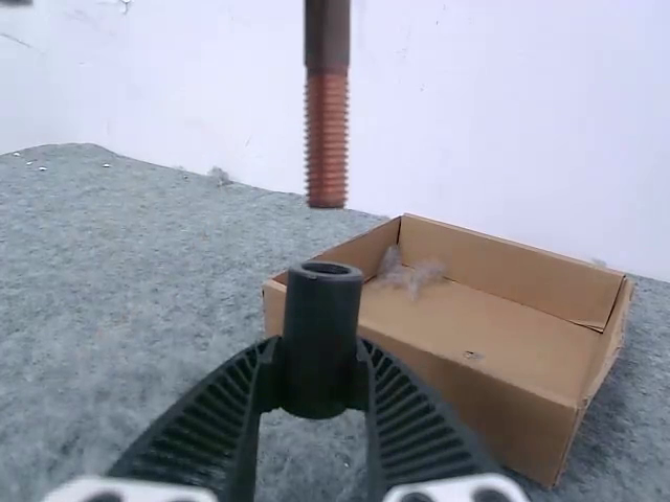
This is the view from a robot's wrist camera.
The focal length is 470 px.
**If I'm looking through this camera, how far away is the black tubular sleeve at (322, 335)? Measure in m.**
Close to 0.118 m.

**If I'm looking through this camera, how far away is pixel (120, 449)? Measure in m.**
Close to 0.200 m.

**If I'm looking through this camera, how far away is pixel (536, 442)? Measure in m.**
Close to 0.181 m.

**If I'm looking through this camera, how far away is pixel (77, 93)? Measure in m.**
Close to 0.637 m.

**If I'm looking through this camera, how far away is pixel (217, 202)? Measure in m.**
Close to 0.485 m.

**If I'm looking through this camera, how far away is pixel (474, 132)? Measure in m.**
Close to 0.416 m.

